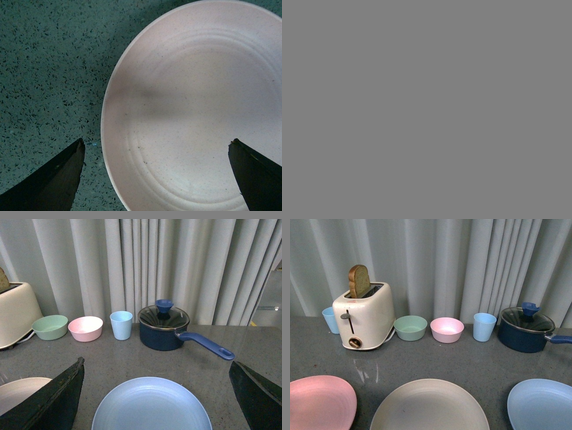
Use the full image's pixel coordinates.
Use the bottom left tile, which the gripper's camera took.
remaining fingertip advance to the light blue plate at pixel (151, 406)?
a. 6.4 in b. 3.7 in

a

